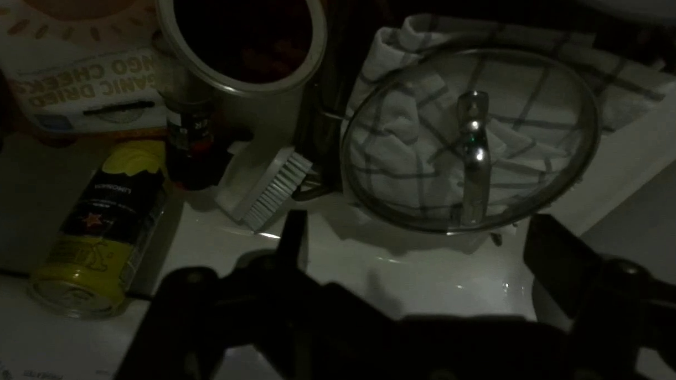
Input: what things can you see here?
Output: glass lid, checked cloth, brush, yellow can, small bottle, pot, dried mango bag
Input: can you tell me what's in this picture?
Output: a dim view from above of a cluttered counter and sink area, with a glass lid over a checked cloth, a white-bristled brush, a yellow and black can, a pot and a bag of dried mango, and the dark gripper at the bottom.
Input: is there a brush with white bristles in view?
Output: yes, there is
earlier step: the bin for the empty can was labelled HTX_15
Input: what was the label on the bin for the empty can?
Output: HTX_15
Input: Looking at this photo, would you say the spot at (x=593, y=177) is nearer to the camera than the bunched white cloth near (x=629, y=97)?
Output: Nope.
